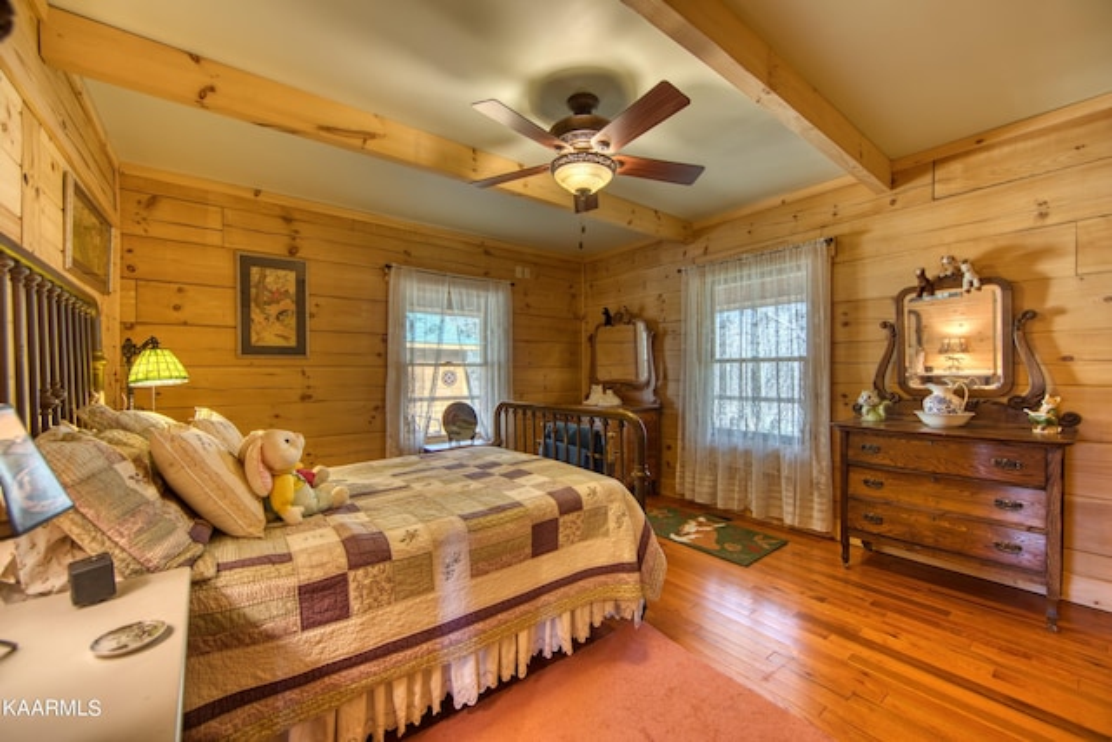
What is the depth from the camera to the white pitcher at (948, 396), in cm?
248.4
